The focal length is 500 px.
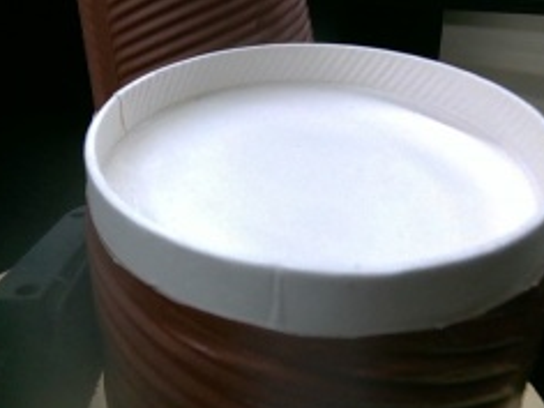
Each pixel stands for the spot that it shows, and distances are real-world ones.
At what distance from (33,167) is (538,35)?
1.476m

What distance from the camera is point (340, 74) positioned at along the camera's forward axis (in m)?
0.110

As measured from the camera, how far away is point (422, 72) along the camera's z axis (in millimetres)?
98

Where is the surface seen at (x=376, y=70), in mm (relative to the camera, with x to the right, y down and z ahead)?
(22, -28, 106)

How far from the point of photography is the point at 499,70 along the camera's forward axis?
5.412 feet

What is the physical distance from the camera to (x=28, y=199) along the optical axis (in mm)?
1231

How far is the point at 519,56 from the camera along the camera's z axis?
1.580 metres

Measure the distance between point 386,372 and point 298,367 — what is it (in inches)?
0.41

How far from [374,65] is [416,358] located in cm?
6.6

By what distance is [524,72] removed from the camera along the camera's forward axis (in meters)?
1.586

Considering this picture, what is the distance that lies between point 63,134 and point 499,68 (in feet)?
4.442

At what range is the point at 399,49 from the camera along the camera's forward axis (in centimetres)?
142.0

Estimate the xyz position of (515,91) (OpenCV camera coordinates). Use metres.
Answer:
(0.780, -0.365, 1.628)

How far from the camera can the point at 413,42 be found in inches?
55.40

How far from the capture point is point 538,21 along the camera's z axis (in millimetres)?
1496

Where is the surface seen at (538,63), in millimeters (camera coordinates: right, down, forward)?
(809, -430, 1541)
